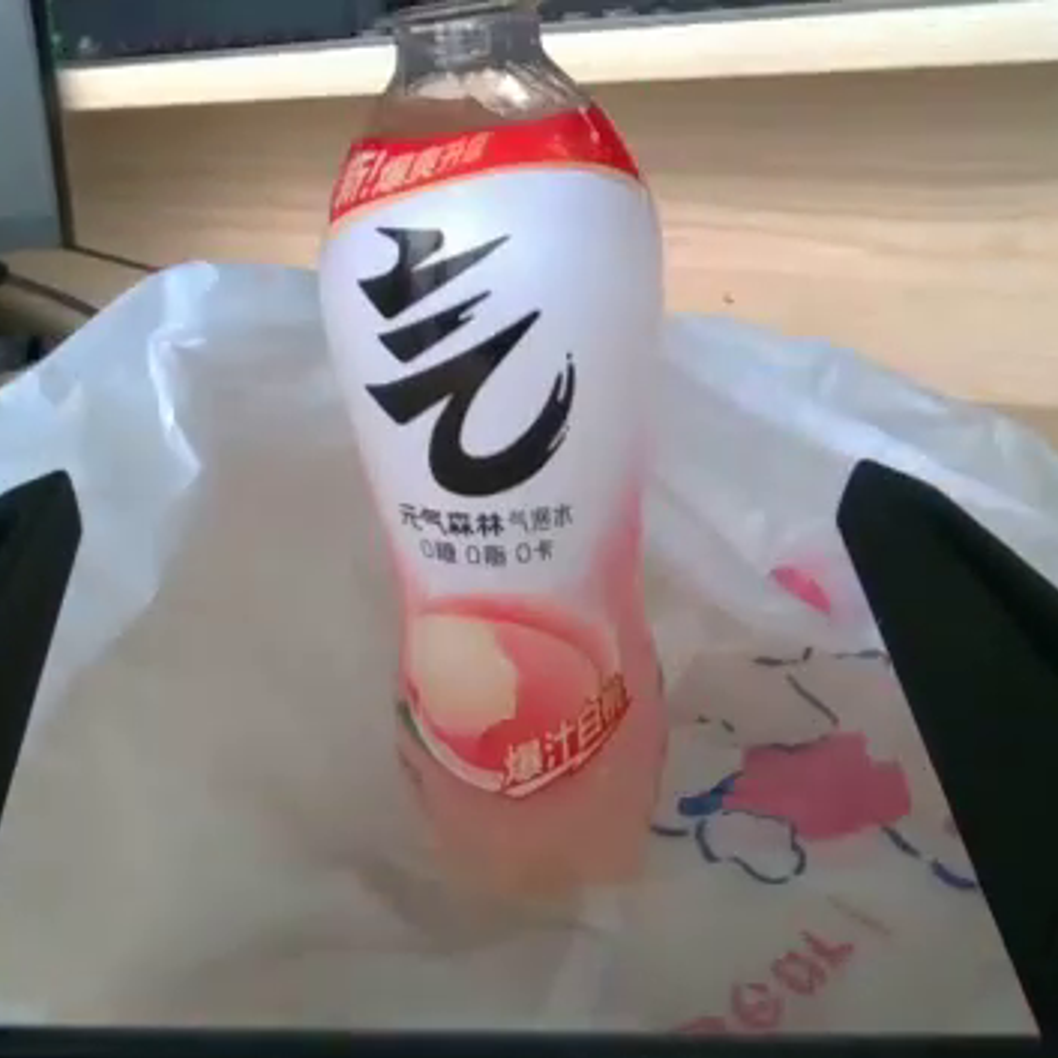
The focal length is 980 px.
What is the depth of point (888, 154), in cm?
41.5
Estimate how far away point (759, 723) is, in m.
0.270
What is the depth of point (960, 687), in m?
0.093
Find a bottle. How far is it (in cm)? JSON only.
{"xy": [490, 265], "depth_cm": 15.9}
